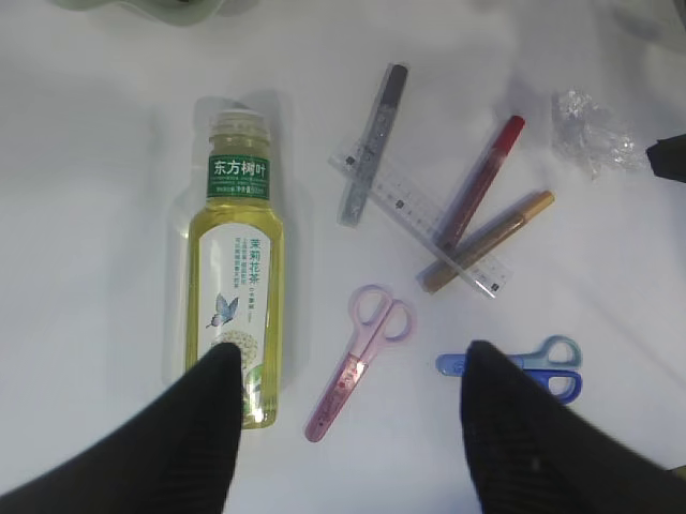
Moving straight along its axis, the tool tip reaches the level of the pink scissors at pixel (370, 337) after 25.0 cm.
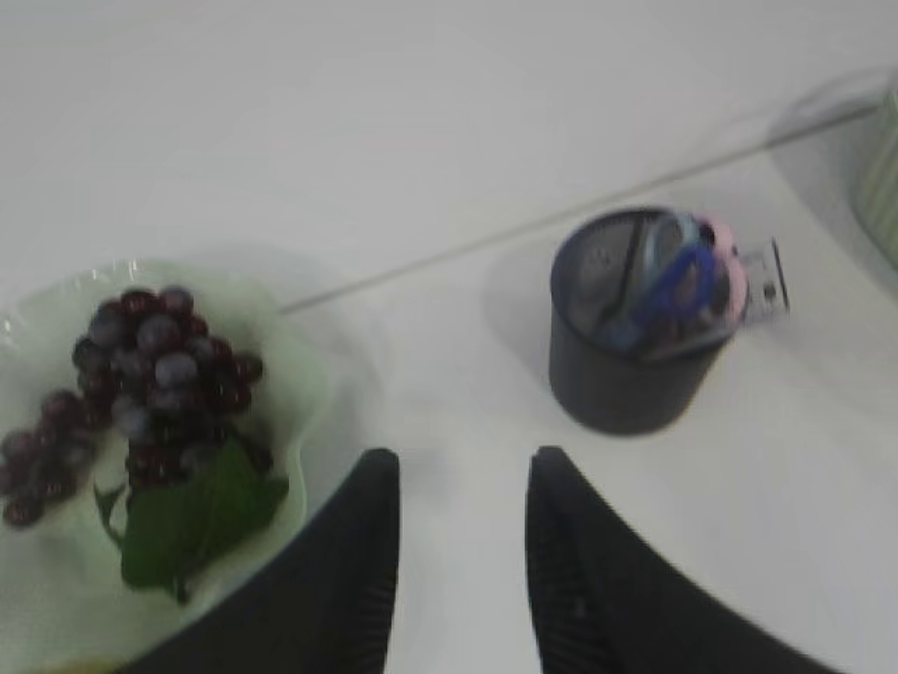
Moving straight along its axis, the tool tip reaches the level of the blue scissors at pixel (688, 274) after 17.2 cm.
